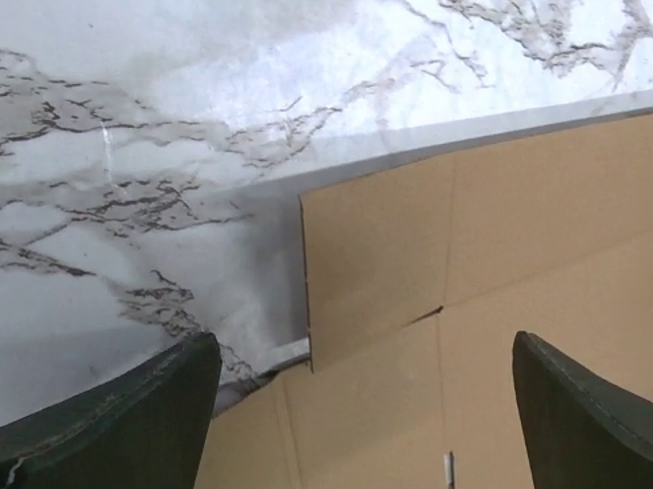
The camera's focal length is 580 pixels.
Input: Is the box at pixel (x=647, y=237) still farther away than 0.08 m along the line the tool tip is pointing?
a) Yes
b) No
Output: a
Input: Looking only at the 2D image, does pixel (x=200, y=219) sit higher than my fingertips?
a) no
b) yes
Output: b
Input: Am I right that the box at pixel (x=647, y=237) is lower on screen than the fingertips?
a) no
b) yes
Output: a
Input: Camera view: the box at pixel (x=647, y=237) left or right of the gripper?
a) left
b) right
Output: b
